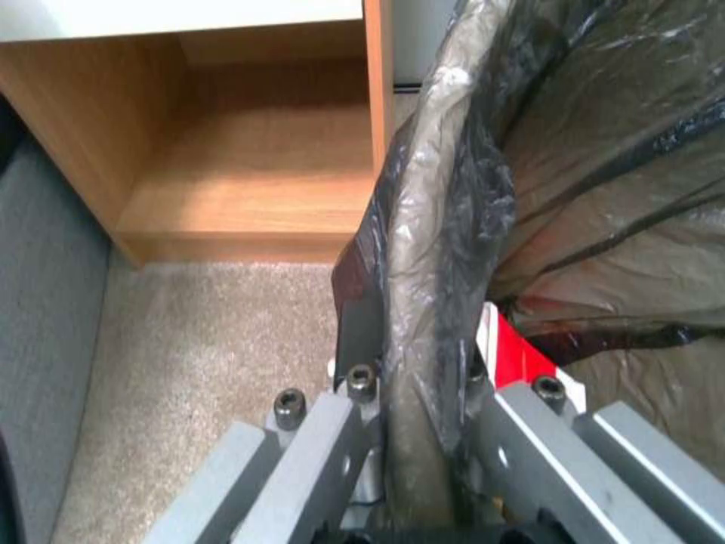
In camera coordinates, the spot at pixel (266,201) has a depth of 50.5 cm.
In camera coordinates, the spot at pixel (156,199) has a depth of 51.5 cm.
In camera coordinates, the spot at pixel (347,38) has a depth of 61.0 cm.
